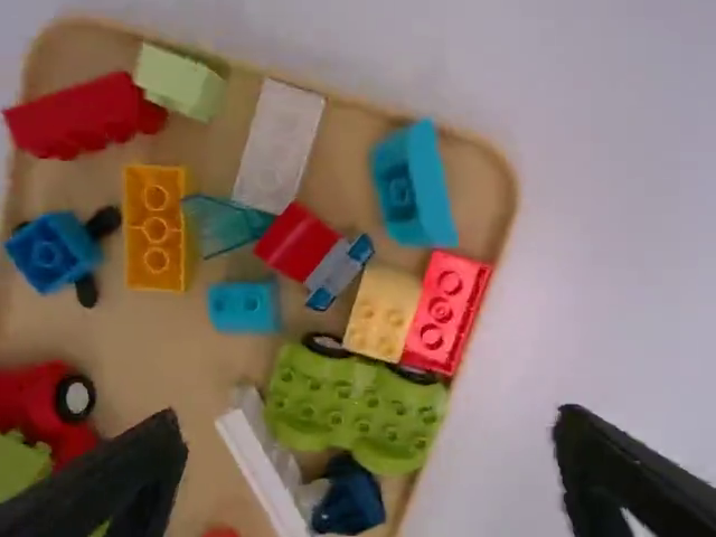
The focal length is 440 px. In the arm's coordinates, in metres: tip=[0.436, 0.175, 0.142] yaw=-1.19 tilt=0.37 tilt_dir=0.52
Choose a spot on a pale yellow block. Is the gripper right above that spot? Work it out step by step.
Pale yellow block: pixel (383, 314)
Where the gripper would land: (382, 311)
Offset right in the image ~ 0.000 m
Offset up in the image ~ -0.002 m
Image right, in the arm's axes = (cos(yaw), sin(yaw)) = (cos(-1.19), sin(-1.19)) = (0.372, -0.928)
Image up, in the arm's axes = (-sin(yaw), cos(yaw)) = (0.928, 0.372)
Move = offset right * image right + offset up * image up = 0.000 * (0.372, -0.928) + (-0.002) * (0.928, 0.372) = (-0.002, -0.001) m
Goal = tip + move = (0.436, 0.175) + (-0.002, -0.001) = (0.434, 0.174) m
Distance to move = sqrt((-0.002)**2 + (-0.001)**2) = 0.002 m
Lined up (within 0.02 m)? 0.002 < 0.02, so yes
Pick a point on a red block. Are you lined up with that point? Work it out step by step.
Red block: pixel (446, 312)
Where the gripper would land: (382, 311)
Offset right in the image ~ 0.035 m
Offset up in the image ~ -0.002 m
Image right, in the arm's axes = (cos(yaw), sin(yaw)) = (cos(-1.19), sin(-1.19)) = (0.372, -0.928)
Image up, in the arm's axes = (-sin(yaw), cos(yaw)) = (0.928, 0.372)
Move = offset right * image right + offset up * image up = 0.035 * (0.372, -0.928) + (-0.002) * (0.928, 0.372) = (0.011, -0.033) m
Goal = tip + move = (0.436, 0.175) + (0.011, -0.033) = (0.447, 0.142) m
Distance to move = sqrt(0.011**2 + (-0.033)**2) = 0.035 m
Lined up (within 0.02 m)? 0.035 >= 0.02, so no
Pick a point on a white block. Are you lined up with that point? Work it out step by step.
White block: pixel (278, 147)
Where the gripper would land: (382, 311)
Offset right in the image ~ -0.054 m
Offset up in the image ~ 0.087 m
Image right, in the arm's axes = (cos(yaw), sin(yaw)) = (cos(-1.19), sin(-1.19)) = (0.372, -0.928)
Image up, in the arm's axes = (-sin(yaw), cos(yaw)) = (0.928, 0.372)
Move = offset right * image right + offset up * image up = -0.054 * (0.372, -0.928) + 0.087 * (0.928, 0.372) = (0.061, 0.082) m
Goal = tip + move = (0.436, 0.175) + (0.061, 0.082) = (0.497, 0.257) m
Distance to move = sqrt(0.061**2 + 0.082**2) = 0.102 m
Lined up (within 0.02 m)? 0.102 >= 0.02, so no
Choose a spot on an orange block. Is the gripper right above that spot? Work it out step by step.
Orange block: pixel (154, 229)
Where the gripper would land: (382, 311)
Offset right in the image ~ -0.121 m
Offset up in the image ~ 0.045 m
Image right, in the arm's axes = (cos(yaw), sin(yaw)) = (cos(-1.19), sin(-1.19)) = (0.372, -0.928)
Image up, in the arm's axes = (-sin(yaw), cos(yaw)) = (0.928, 0.372)
Move = offset right * image right + offset up * image up = -0.121 * (0.372, -0.928) + 0.045 * (0.928, 0.372) = (-0.003, 0.129) m
Goal = tip + move = (0.436, 0.175) + (-0.003, 0.129) = (0.433, 0.304) m
Distance to move = sqrt((-0.003)**2 + 0.129**2) = 0.129 m
Lined up (within 0.02 m)? 0.129 >= 0.02, so no
